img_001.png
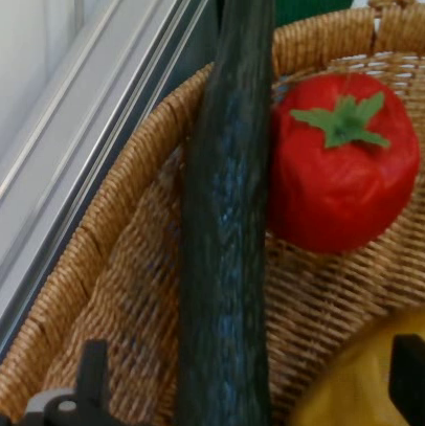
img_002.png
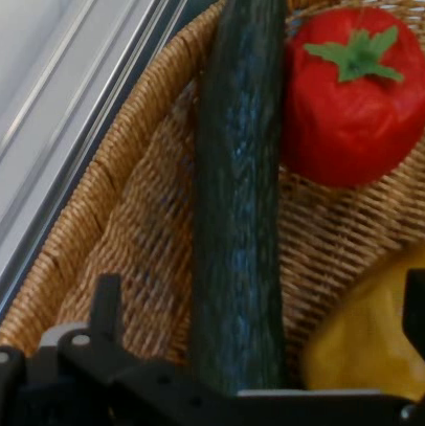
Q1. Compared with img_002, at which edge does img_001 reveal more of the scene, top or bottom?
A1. top

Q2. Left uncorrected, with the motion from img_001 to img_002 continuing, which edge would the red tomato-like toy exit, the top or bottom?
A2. top

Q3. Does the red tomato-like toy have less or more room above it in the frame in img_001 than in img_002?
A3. more

